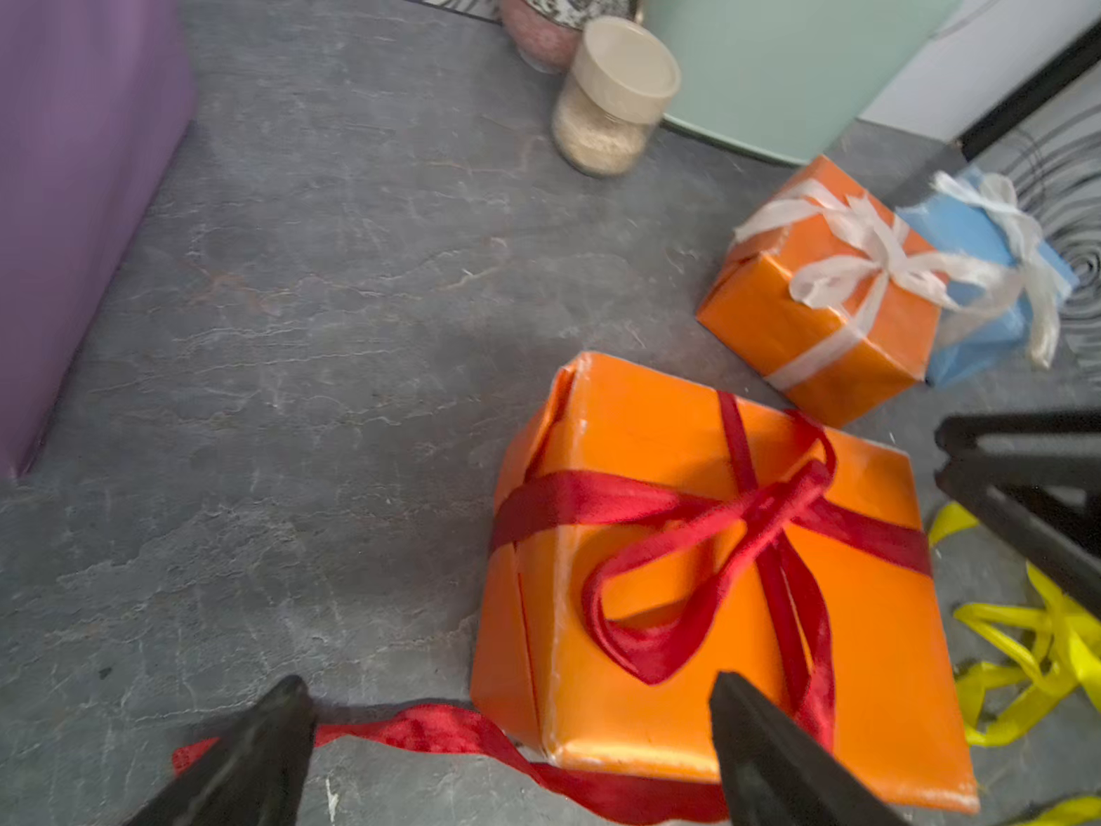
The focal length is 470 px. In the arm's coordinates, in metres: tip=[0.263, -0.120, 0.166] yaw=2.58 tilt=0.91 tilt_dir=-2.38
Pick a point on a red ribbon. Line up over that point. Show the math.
Red ribbon: at (422, 729)
Spot straight below the gripper: (412, 662)
Offset right in the image ≈ 0.006 m
Offset up in the image ≈ -0.027 m
Image right, in the arm's axes = (cos(yaw), sin(yaw)) = (cos(2.58), sin(2.58)) = (-0.846, 0.533)
Image up, in the arm's axes = (-sin(yaw), cos(yaw)) = (-0.533, -0.846)
Move = offset right * image right + offset up * image up = 0.006 * (-0.846, 0.533) + (-0.027) * (-0.533, -0.846) = (0.009, 0.026) m
New position = tip + move = (0.263, -0.120) + (0.009, 0.026) = (0.272, -0.094) m
Length of the move = sqrt(0.009^2 + 0.026^2) = 0.028 m
Lined up already (within 0.02 m)? 0.028 >= 0.02, so no
